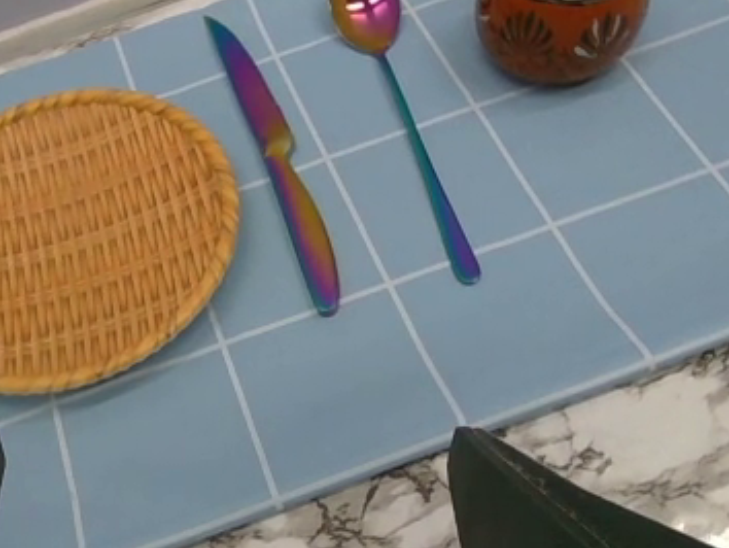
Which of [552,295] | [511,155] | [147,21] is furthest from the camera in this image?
[147,21]

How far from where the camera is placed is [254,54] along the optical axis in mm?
466

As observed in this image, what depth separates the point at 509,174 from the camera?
0.412 metres

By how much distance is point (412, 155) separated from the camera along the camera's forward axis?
42.1cm

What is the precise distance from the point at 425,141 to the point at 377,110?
33 mm

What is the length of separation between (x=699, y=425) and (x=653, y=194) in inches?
4.54

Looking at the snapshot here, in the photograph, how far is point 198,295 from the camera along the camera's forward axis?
355mm

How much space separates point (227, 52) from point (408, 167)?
13.2 cm

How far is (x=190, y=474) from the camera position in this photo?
12.99 inches

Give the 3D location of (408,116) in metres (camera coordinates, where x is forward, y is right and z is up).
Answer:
(0.433, 0.022, 0.081)

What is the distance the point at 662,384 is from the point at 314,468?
0.490 feet

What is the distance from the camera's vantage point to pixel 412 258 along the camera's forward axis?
1.271 ft

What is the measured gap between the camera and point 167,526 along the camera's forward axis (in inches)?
12.49

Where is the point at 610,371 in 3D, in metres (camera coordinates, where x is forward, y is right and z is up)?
(0.350, 0.102, -0.041)

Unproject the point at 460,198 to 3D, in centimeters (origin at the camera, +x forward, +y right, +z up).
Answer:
(40.5, 4.5, 3.6)

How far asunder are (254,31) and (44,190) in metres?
0.156

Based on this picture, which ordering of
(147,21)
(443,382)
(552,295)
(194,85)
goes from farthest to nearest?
1. (147,21)
2. (194,85)
3. (552,295)
4. (443,382)

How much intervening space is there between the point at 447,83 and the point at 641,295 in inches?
6.09

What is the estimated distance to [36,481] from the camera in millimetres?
329

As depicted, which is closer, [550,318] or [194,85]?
[550,318]

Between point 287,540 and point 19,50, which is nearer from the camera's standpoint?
point 287,540

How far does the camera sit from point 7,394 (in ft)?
1.091

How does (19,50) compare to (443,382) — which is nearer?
(443,382)
